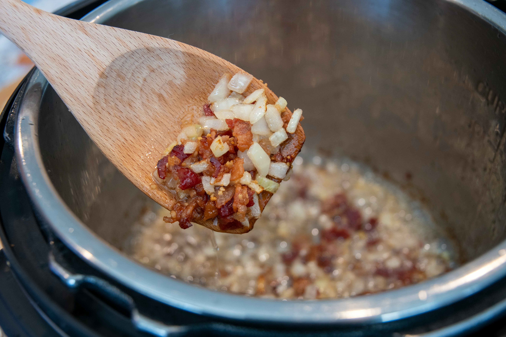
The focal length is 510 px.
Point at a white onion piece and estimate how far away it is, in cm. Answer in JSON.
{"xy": [259, 158], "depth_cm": 21.6}
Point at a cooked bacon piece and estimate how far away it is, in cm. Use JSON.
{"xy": [241, 133], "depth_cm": 21.8}
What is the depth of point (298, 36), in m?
0.294
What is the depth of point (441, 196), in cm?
30.0
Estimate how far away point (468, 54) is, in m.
0.250
